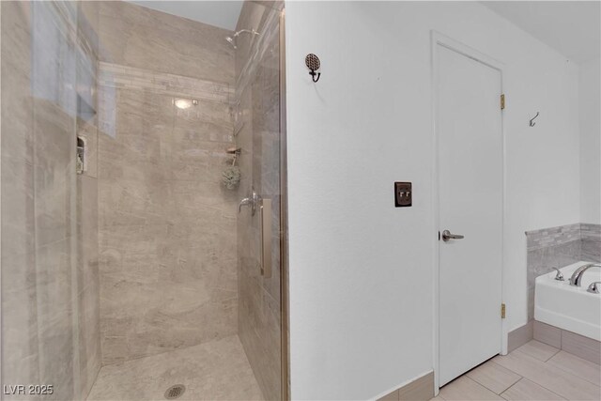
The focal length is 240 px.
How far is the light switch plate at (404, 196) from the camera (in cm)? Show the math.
Edge pixels: (403, 181), (403, 207)
Physical size ≈ 14.2 cm
Apparent size = 207 - 181 = 26 px
Distance from the camera = focal length · physical size / apparent size = 240 · 14.2 / 26 = 131.1 cm
